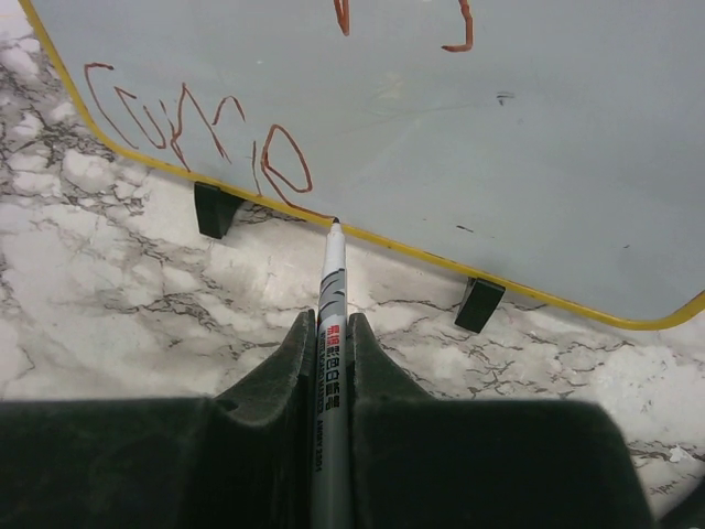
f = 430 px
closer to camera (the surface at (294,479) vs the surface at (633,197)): The surface at (294,479).
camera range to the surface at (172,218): 0.247 m.
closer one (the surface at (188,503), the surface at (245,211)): The surface at (188,503).
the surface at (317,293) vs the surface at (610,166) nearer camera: The surface at (610,166).
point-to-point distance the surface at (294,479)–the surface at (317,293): 0.154 m.
